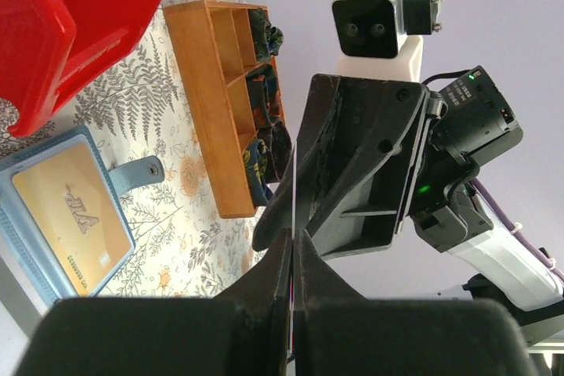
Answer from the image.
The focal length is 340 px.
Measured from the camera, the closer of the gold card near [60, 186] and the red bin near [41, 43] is the red bin.
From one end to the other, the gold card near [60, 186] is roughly 8 centimetres.
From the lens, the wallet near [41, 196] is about 18 centimetres away.
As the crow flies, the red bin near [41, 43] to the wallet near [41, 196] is 9 centimetres.
